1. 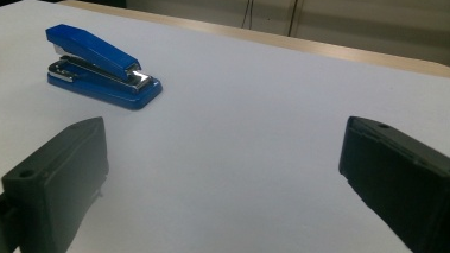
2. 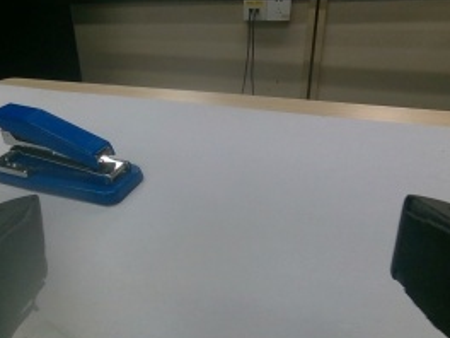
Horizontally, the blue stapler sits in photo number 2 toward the left.
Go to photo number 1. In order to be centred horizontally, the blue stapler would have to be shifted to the right.
